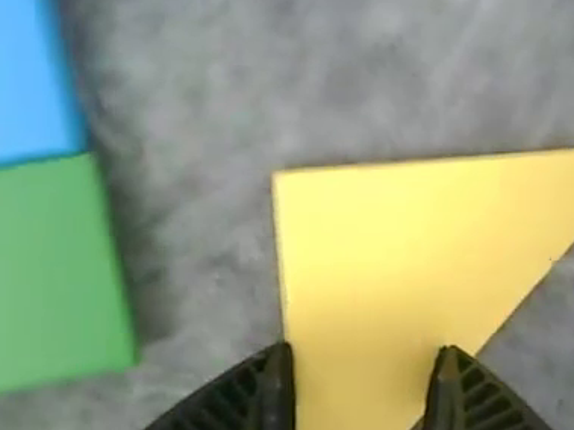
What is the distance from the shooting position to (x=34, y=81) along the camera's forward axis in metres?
0.107

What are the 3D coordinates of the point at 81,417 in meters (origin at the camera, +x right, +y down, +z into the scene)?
(-0.036, 0.036, 0.123)

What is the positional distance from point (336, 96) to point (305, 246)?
27 millimetres

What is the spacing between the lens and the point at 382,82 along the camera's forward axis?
0.399 ft

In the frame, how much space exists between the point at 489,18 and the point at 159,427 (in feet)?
0.291

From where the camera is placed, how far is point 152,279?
0.122 meters

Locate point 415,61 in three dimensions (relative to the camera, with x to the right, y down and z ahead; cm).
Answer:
(2.3, -2.7, 12.2)

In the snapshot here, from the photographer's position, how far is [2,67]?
10.7 cm

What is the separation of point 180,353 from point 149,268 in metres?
0.016

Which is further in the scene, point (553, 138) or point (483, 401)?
point (553, 138)

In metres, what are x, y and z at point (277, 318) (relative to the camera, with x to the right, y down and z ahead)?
(-0.002, 0.019, 0.124)

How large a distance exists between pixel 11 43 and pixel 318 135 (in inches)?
1.94

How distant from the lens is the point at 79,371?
112mm

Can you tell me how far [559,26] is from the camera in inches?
4.89

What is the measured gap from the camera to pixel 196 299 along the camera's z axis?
0.123 m

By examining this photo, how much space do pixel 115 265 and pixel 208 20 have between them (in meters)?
0.043

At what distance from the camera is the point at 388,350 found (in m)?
0.123

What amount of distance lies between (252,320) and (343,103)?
0.138ft

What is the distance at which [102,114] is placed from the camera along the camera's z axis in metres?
0.118
